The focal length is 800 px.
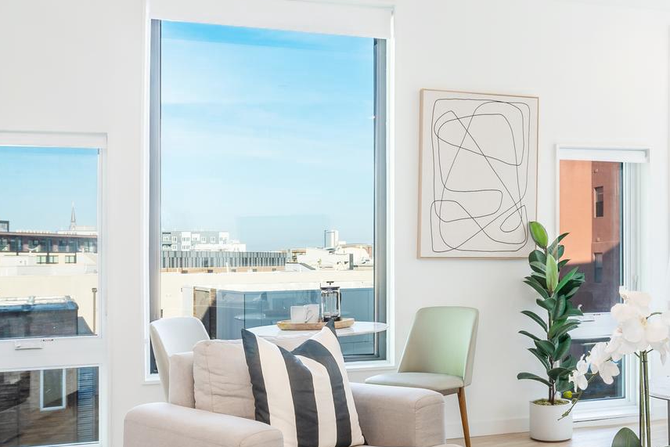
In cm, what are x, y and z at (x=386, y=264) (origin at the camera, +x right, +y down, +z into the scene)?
(35, 27, 524)

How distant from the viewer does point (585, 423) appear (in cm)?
535

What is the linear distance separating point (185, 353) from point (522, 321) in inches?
114

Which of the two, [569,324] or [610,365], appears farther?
[569,324]

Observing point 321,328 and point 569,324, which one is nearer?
point 321,328

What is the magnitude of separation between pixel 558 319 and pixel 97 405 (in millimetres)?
2836

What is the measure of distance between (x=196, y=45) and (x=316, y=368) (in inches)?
107

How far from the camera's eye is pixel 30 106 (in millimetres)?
4561

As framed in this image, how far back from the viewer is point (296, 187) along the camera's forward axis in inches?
202

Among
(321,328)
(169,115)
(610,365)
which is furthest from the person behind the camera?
(169,115)

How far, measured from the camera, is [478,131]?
5228 millimetres

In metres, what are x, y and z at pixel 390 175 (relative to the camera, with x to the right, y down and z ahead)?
(0.37, -0.30, 5.14)

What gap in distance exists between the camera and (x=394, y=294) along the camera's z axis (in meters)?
5.08

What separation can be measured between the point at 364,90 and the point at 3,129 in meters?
2.17

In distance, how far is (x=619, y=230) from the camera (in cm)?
572

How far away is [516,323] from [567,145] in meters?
1.27

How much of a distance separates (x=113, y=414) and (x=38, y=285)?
84cm

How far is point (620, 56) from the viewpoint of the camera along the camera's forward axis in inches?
218

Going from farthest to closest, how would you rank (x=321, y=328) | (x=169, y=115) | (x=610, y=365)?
(x=169, y=115) → (x=321, y=328) → (x=610, y=365)

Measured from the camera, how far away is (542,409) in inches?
198

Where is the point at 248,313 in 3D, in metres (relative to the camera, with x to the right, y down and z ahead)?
(-0.52, 0.56, 5.02)

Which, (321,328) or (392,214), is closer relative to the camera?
(321,328)

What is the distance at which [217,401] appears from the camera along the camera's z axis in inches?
110
